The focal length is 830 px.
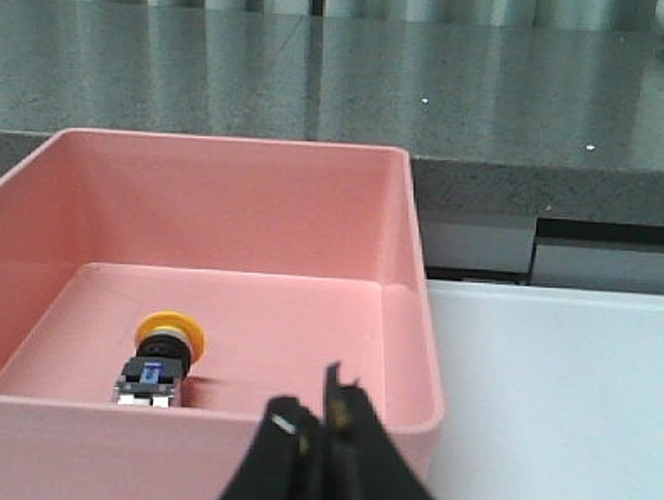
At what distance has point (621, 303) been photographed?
591 millimetres

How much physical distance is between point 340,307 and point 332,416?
455 mm

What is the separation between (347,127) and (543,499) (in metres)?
0.327

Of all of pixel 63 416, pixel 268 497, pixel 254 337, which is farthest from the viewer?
pixel 254 337

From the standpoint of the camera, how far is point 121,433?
0.283 metres

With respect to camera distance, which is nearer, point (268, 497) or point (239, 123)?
point (268, 497)

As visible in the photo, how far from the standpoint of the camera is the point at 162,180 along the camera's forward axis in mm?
567

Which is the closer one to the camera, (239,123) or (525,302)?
(525,302)

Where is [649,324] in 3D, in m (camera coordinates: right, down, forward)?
(0.213, 0.049, 0.568)

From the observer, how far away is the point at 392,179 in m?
0.558

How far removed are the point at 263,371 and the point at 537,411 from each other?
6.13 inches

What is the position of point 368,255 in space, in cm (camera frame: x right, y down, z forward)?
(2.6, 0.4, 58.7)

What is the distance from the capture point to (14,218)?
47.8 cm

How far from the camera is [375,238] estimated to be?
581mm

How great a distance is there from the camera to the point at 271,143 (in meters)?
0.556

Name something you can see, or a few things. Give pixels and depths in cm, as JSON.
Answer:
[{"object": "button", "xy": [160, 359], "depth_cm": 41.5}, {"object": "pink bin", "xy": [326, 206], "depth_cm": 57.2}]

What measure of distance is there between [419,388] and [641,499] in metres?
0.152

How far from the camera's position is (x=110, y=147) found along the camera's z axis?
0.559 meters
